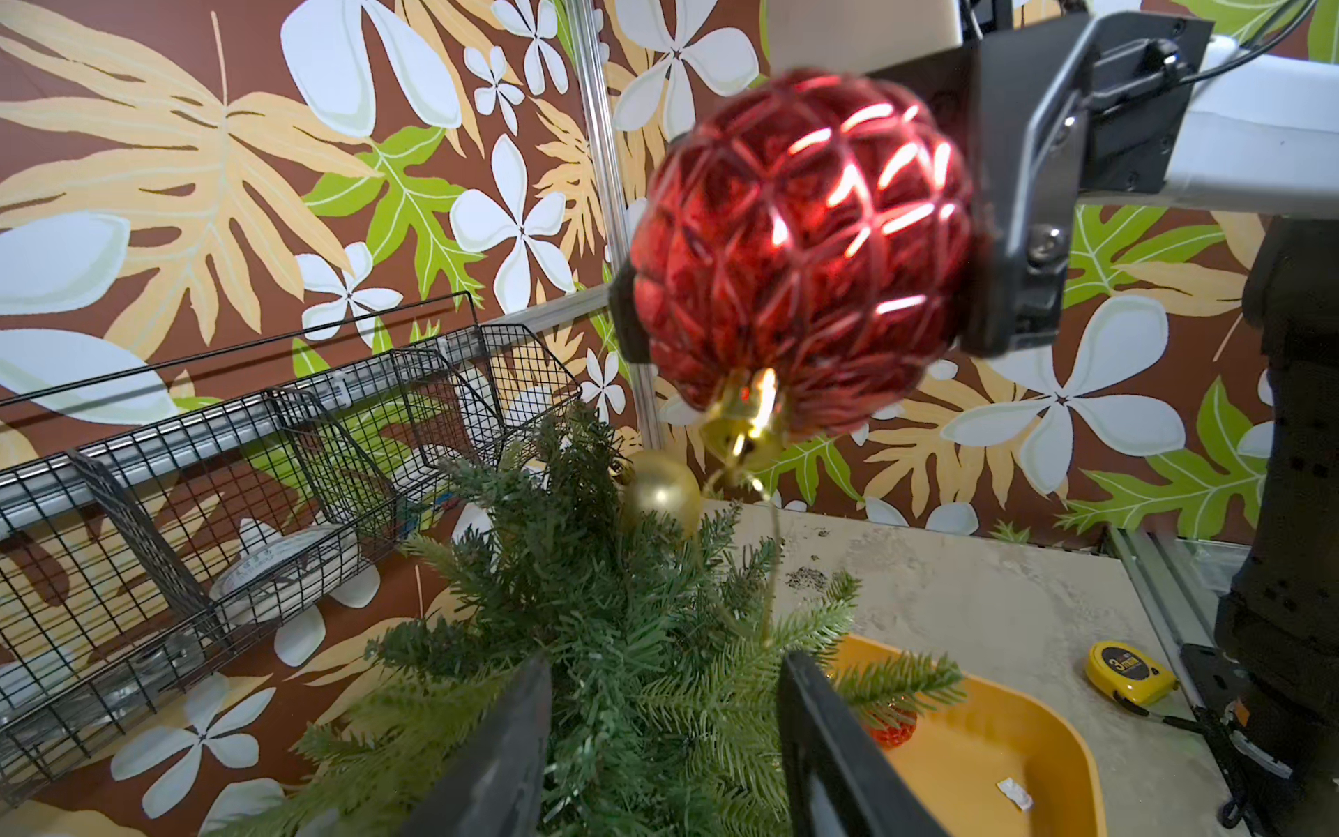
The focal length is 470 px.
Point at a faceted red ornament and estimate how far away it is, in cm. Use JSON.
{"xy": [802, 242], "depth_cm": 5.8}
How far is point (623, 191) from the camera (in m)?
0.833
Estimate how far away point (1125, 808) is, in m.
0.382
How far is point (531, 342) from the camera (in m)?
0.687
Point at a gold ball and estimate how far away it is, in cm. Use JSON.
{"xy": [662, 489], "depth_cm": 25.3}
